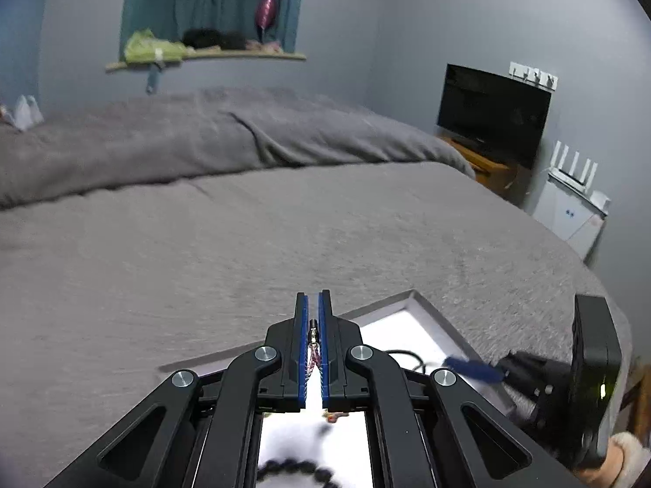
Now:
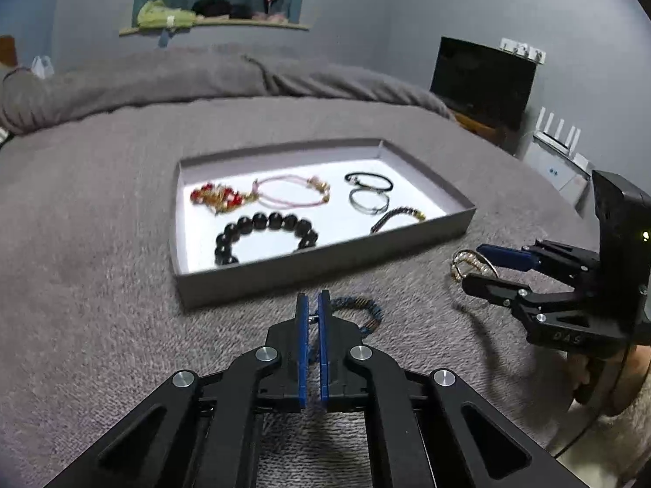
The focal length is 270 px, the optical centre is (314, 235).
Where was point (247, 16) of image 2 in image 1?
[240, 47]
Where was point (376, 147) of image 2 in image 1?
[403, 298]
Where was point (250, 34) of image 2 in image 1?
[243, 67]
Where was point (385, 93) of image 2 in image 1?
[397, 151]
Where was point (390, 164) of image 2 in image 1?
[419, 321]
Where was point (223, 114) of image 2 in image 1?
[208, 214]
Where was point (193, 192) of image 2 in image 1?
hidden
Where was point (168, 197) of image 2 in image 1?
hidden
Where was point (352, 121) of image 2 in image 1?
[366, 215]
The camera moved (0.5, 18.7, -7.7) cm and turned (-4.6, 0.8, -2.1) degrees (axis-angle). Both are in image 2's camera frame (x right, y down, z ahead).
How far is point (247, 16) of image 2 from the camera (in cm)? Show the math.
In image 1: (240, 47)
Lens distortion: too large to triangulate
Depth by eye ≈ 178.0 cm
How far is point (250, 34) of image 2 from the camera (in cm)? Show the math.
In image 1: (243, 67)
Lens distortion: too large to triangulate
Depth by eye ≈ 173.3 cm
